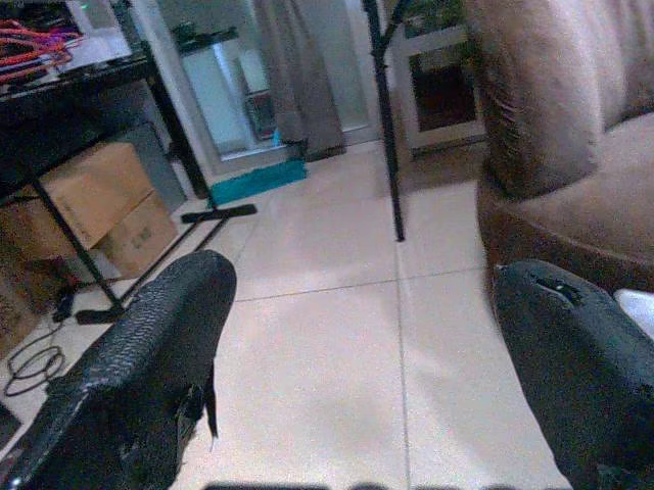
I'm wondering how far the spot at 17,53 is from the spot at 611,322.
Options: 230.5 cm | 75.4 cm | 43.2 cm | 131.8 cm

131.8 cm

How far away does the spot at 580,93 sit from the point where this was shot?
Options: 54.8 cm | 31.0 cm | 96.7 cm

54.8 cm

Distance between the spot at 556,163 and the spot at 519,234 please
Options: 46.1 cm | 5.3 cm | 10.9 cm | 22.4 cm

10.9 cm

